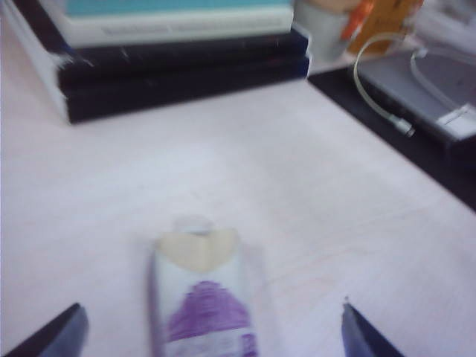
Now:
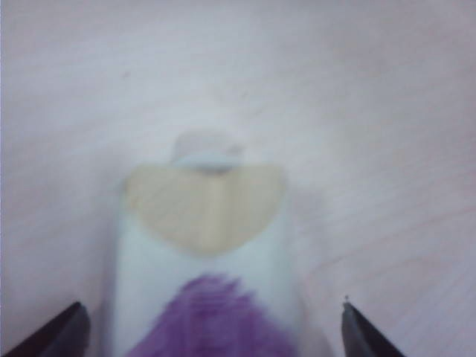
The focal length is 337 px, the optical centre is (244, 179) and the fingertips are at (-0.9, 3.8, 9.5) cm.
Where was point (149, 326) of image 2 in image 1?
[177, 304]
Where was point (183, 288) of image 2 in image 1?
[193, 287]
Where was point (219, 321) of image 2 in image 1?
[212, 300]
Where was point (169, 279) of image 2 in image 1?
[185, 283]
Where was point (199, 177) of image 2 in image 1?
[194, 236]
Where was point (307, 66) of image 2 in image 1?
[247, 178]
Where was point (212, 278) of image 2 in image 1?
[206, 281]
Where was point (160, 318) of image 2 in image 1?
[182, 301]
